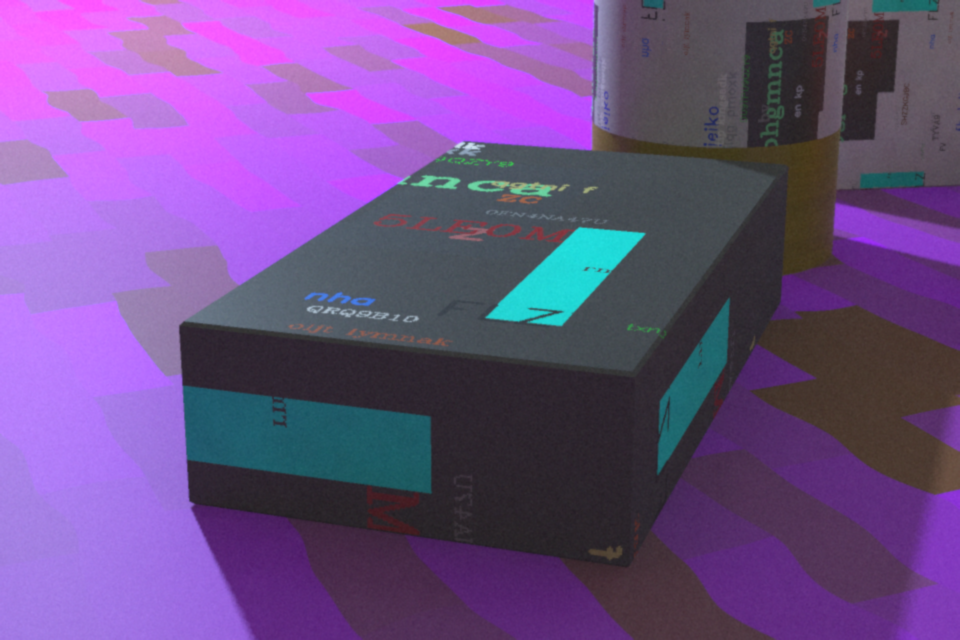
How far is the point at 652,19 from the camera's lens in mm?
508

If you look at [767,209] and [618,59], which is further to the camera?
[618,59]

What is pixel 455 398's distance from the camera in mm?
346

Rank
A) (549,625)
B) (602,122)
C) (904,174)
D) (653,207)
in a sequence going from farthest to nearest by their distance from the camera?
(904,174) > (602,122) > (653,207) > (549,625)

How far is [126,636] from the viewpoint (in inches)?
12.61

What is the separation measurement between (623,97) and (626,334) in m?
0.183

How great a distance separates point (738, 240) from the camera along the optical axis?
0.425 m

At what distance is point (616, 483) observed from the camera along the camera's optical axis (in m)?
0.340

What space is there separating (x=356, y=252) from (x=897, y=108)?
27.8 cm

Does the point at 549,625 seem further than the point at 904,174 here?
No

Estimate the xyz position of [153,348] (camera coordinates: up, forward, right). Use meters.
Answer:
(-0.008, 0.468, -0.086)

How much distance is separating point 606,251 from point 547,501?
0.270 ft

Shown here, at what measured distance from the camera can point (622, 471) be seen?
0.339 metres

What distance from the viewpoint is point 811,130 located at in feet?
1.704

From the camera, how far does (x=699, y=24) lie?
0.502 m

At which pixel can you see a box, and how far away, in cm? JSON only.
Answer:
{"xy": [491, 350], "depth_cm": 34.4}

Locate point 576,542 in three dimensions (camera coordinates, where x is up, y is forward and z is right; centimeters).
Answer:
(-4.3, 34.7, 1.9)

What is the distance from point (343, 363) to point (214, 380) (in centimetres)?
3.0
